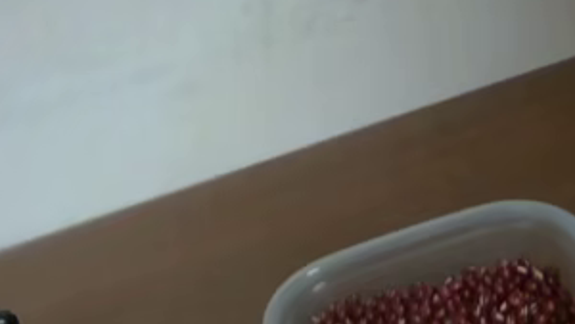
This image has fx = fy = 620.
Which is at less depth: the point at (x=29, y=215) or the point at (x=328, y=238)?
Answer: the point at (x=328, y=238)
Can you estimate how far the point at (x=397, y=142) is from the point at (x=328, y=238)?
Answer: 14.6 cm
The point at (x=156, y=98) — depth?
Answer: 62.0 cm
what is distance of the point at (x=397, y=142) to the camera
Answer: 58.7 cm
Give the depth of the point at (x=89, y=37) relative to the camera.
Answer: 59.2 cm
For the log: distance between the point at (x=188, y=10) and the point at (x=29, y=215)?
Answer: 27.4 cm
